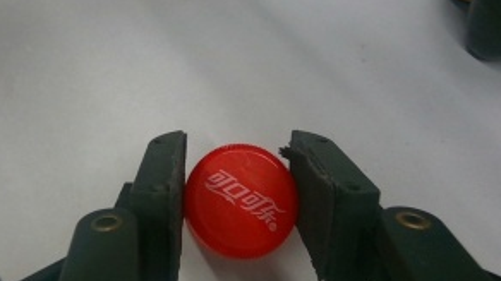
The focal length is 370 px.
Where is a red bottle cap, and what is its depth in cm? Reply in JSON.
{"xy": [239, 201], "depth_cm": 8.0}
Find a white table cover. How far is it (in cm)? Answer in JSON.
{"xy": [12, 64], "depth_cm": 15.0}
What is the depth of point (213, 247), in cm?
8.0
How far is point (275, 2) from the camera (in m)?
0.146
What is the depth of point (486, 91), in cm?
12.1
